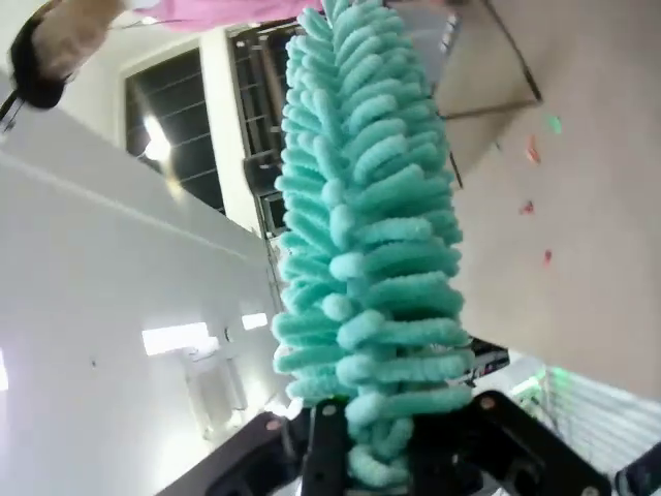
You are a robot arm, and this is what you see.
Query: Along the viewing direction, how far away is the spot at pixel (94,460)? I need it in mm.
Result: 1486 mm
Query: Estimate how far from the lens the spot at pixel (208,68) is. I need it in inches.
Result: 224.1 in
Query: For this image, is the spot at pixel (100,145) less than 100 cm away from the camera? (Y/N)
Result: N
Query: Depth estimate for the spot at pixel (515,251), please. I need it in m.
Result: 0.598 m
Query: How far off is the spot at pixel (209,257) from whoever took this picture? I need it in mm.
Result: 4075 mm
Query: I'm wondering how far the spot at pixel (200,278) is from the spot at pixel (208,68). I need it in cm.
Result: 412.7 cm
